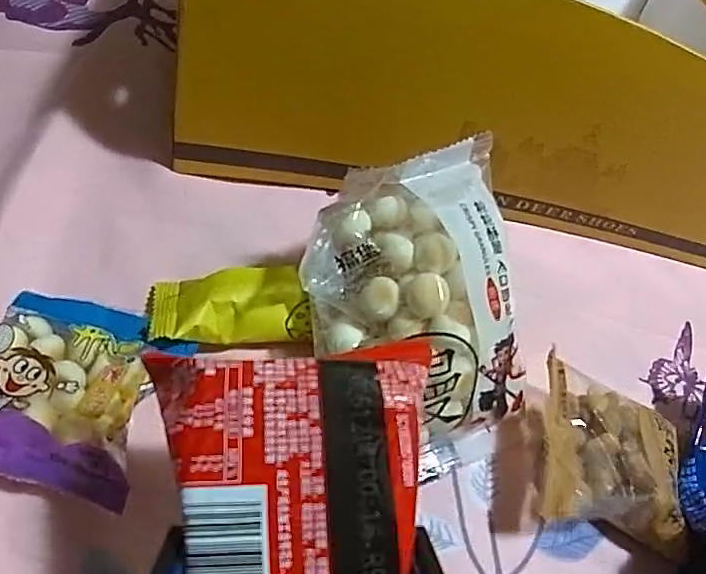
Need depth of the purple cartoon packet at <40, 400> from the camera. I need it in centimetres. Just the number. -> 16.2
Is the open yellow box at <395, 50> set back farther from the camera than the red snack packet at <285, 470>? Yes or no? -> yes
Is it the case that the yellow packet at <230, 305> is closer to the camera than pixel <164, 48>? Yes or no? -> yes
How far away does pixel <502, 402> sit from the point where this was shot, in centimetres? Just the number. -> 21.0
